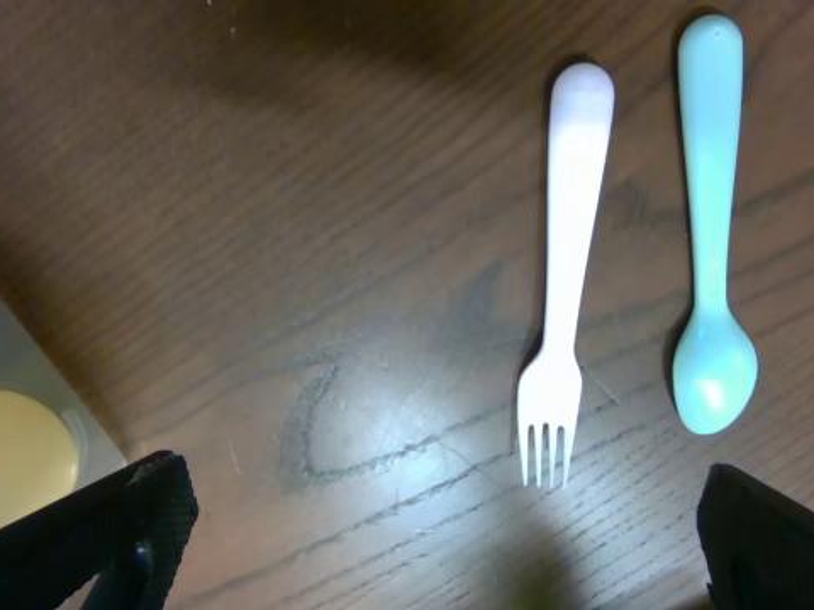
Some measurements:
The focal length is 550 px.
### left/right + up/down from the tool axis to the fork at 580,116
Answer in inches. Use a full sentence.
The move is 1.9 inches to the right and 2.0 inches up.

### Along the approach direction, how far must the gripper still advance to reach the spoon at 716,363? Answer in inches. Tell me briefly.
Approx. 4.4 inches.

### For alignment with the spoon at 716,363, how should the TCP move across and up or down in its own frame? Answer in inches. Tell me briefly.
Shift 4.2 inches to the right and 1.5 inches down.

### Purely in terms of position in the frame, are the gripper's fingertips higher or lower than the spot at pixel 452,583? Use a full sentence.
In the frame, the gripper's fingertips appear higher than the spot at pixel 452,583.

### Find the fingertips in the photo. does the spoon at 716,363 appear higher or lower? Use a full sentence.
In the photo, the spoon at 716,363 appears higher than the fingertips.

